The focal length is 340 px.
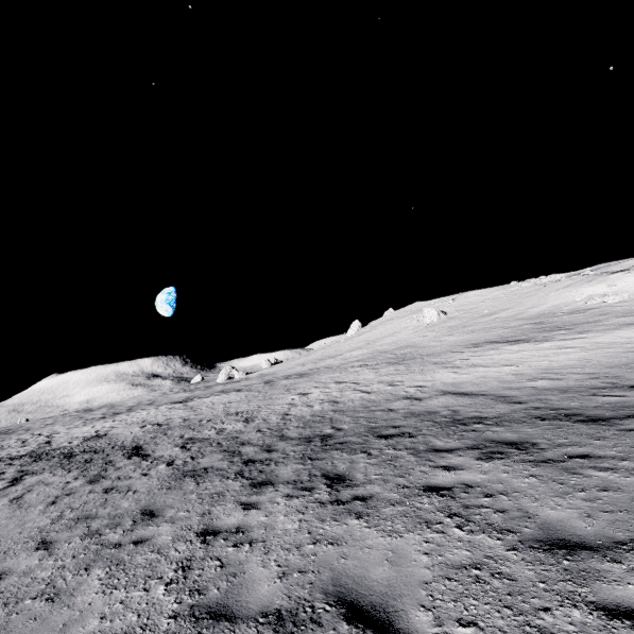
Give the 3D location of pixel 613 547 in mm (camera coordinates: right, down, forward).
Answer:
(3344, 2622, 3840)

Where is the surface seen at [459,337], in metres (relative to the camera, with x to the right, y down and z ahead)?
(14.05, 2.16, 33.88)

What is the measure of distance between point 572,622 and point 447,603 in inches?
41.4

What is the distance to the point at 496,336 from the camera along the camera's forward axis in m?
28.9

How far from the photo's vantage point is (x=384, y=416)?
12744 mm

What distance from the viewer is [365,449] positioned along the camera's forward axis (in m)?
9.17

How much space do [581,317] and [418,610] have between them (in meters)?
31.3

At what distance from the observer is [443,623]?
3.18 meters

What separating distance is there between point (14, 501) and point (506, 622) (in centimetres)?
1344

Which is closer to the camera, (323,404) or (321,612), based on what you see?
(321,612)

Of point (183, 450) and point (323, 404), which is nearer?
point (183, 450)

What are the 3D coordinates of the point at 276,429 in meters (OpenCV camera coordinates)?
(-1.70, 4.78, 14.07)

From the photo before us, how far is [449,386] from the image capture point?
1624cm

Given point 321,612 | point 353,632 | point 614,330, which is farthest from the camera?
point 614,330

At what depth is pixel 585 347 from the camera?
18.4 meters

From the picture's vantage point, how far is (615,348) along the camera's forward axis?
1685cm

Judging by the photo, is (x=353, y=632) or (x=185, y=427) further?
(x=185, y=427)

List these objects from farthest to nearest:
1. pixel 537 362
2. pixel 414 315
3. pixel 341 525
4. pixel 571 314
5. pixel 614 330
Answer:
pixel 414 315 → pixel 571 314 → pixel 614 330 → pixel 537 362 → pixel 341 525

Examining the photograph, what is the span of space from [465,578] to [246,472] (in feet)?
21.3

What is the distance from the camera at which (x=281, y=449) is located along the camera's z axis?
10714mm

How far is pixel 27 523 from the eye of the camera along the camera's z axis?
315 inches

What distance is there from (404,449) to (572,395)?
21.2 ft

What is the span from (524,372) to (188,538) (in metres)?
15.7
